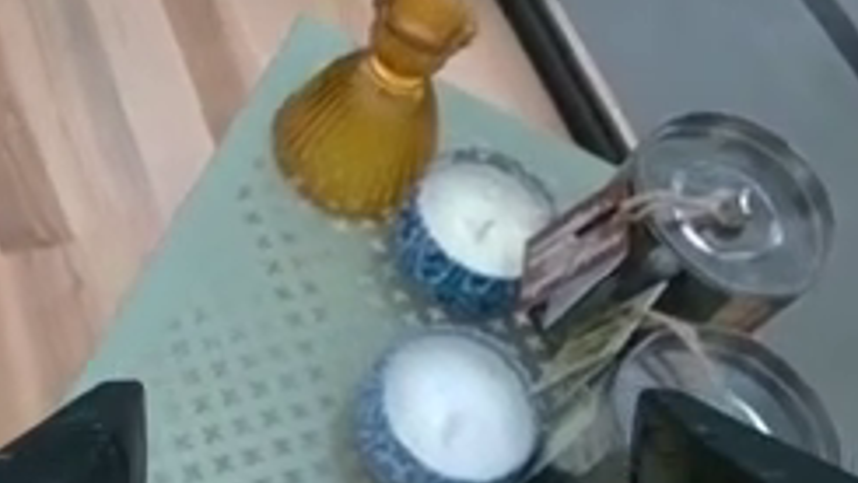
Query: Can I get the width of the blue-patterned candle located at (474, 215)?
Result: 5 cm.
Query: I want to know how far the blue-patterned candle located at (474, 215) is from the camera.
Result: 43 cm.
